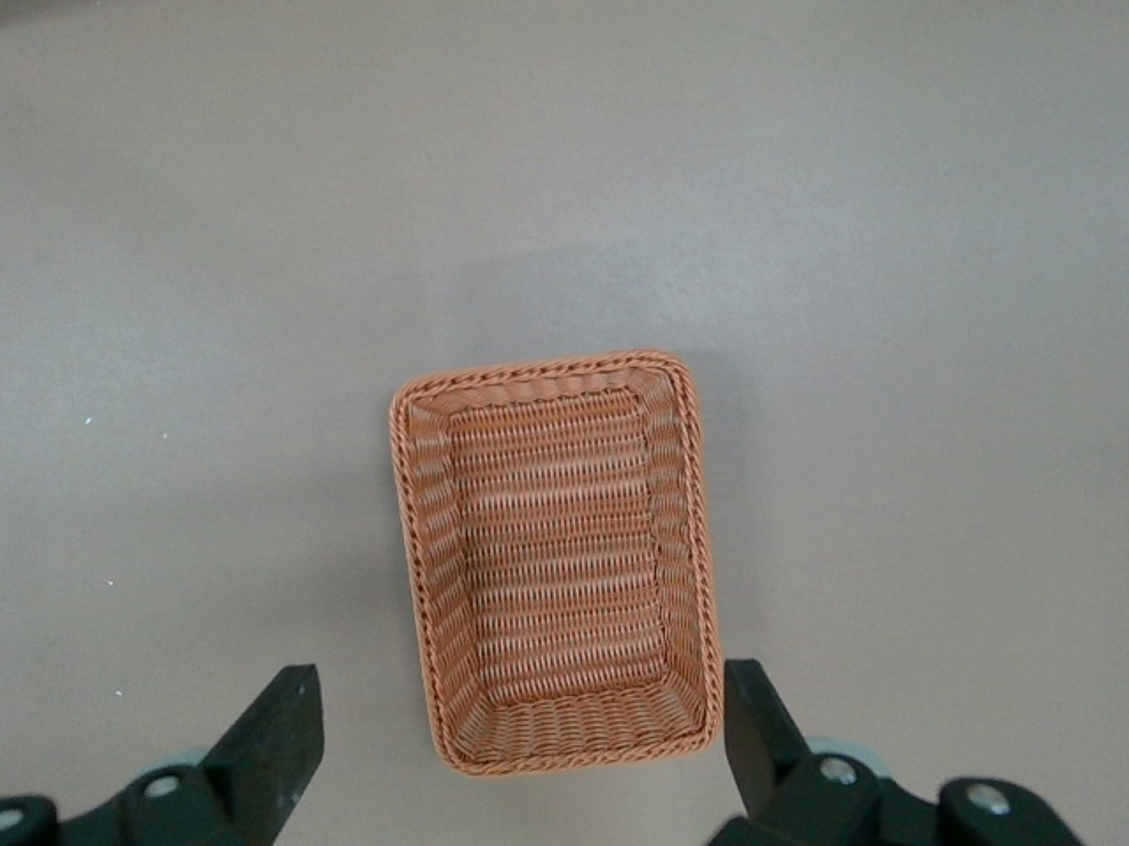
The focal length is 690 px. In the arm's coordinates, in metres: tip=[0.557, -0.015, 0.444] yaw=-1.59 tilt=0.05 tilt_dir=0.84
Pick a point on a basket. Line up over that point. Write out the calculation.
Basket: pixel (551, 474)
Going straight down, the gripper lands at: (569, 450)
Offset right in the image ≈ -0.016 m
Offset up in the image ≈ -0.021 m
Image right, in the arm's axes = (cos(yaw), sin(yaw)) = (cos(-1.59), sin(-1.59)) = (-0.019, -1.000)
Image up, in the arm's axes = (-sin(yaw), cos(yaw)) = (1.000, -0.019)
Move = offset right · image right + offset up · image up = -0.016 · (-0.019, -1.000) + (-0.021) · (1.000, -0.019) = (-0.021, 0.016) m
Target = tip + move = (0.557, -0.015) + (-0.021, 0.016) = (0.536, 0.001) m
Distance to move = √((-0.021)² + 0.016²) = 0.026 m
Lined up before the move (within 0.02 m)? 0.026 ≥ 0.02, so no
